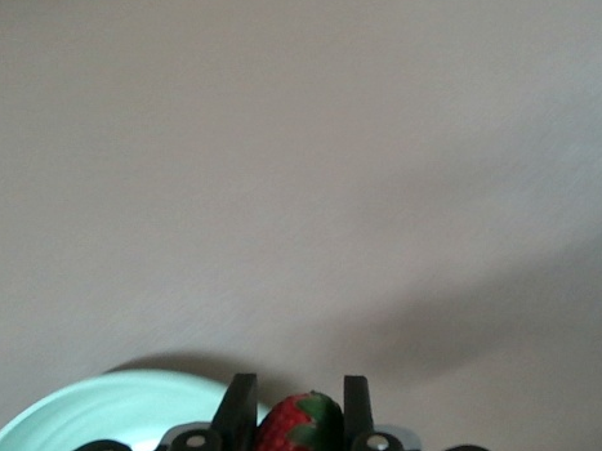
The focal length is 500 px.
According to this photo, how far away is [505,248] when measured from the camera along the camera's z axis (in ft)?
0.762

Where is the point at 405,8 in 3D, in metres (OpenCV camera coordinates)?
(0.052, -0.109, 0.249)

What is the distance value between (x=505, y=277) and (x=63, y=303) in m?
0.223

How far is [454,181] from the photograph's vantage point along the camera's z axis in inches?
9.39

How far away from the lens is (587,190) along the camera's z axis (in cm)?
22.9

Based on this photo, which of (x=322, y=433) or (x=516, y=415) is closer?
(x=322, y=433)

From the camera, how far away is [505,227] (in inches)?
9.17

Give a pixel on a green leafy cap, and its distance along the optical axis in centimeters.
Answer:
[328,437], 14.2 centimeters

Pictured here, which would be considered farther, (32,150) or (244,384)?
(32,150)

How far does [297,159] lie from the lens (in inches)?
9.88

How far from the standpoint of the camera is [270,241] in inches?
9.84

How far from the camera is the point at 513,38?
23.9cm

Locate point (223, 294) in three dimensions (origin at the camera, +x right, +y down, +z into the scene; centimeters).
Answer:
(-3.8, 3.4, 25.1)

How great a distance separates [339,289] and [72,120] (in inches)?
6.55

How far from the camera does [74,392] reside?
233 millimetres

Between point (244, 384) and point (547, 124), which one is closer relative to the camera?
point (244, 384)

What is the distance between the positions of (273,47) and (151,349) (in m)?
0.166

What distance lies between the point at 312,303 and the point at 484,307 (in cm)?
8.2
